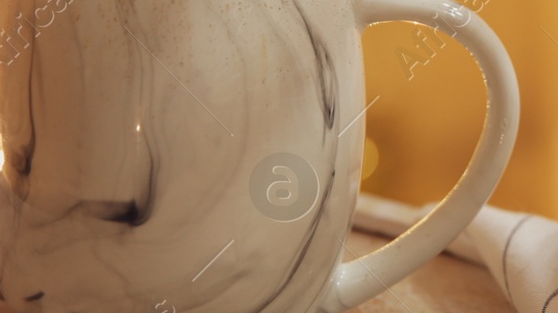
For this image, determine the depth of the spot at pixel (136, 7). In inches, please. A rough figure will do.
=> About 16 inches.
From the camera, how far is the mug handle (inches)? A rough figure will do.
=> About 17 inches.
Compute the depth of the marble mug in camera coordinates. In inches, please. A rough figure will do.
=> About 16 inches.
How far away does the spot at pixel (324, 130) sit from the point where this was shot (inches)? A rough figure will do.
=> About 17 inches.
In this picture, how far from the camera is the spot at pixel (237, 41) (inches)? A rough figure will do.
=> About 16 inches.
depth from camera for the spot at pixel (162, 6)
In inches, please. A rough figure will do.
=> About 16 inches.
